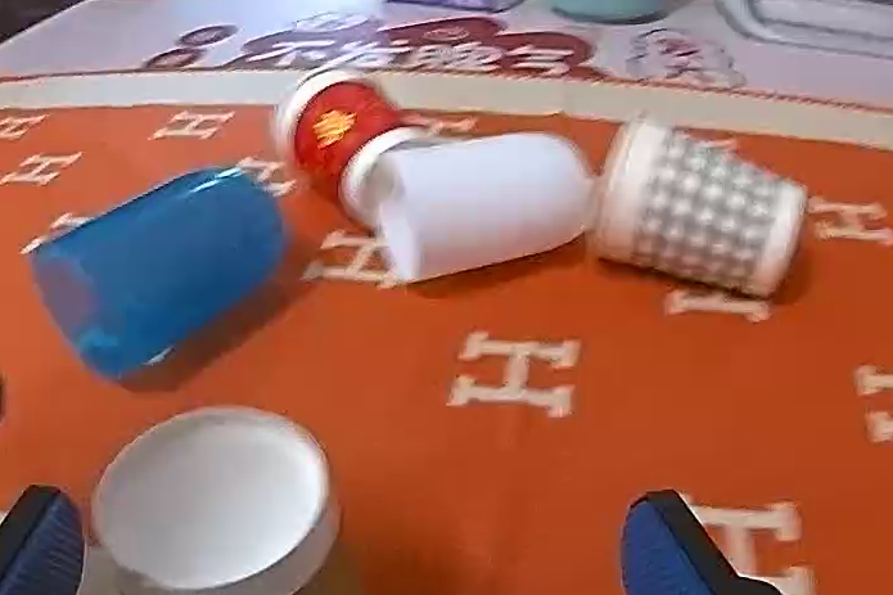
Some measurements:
Using the wrist camera's axes, express the position of the white cup located at (685, 207) relative to the blue plastic cup located at (141, 276) as left/right, up/down and forward/back distances. Use cm. Count right and up and forward as positive. Answer in JSON.
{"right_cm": 23.0, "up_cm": 3.1, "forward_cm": 0.4}
is a 4 cm opening between the fingers too small for the blue plastic cup located at (141, 276)? Answer in JSON.
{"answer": true}
